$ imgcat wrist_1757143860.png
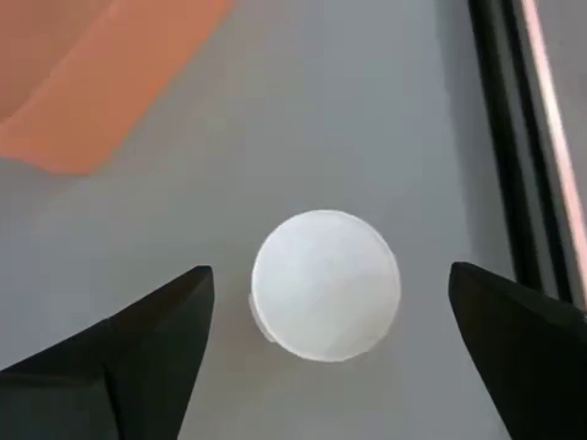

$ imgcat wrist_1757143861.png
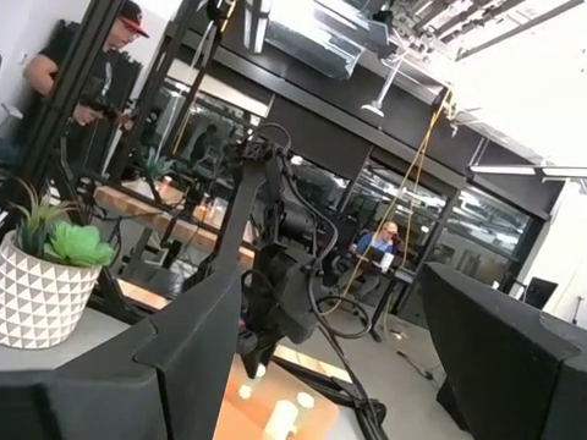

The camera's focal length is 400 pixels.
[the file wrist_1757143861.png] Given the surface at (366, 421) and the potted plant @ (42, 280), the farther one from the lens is the surface at (366, 421).
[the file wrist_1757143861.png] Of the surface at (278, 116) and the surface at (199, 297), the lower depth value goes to the surface at (199, 297).
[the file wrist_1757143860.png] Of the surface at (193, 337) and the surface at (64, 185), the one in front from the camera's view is the surface at (193, 337).
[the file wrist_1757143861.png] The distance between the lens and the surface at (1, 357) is fifty centimetres.
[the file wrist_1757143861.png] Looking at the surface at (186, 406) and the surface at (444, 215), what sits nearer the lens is the surface at (186, 406).
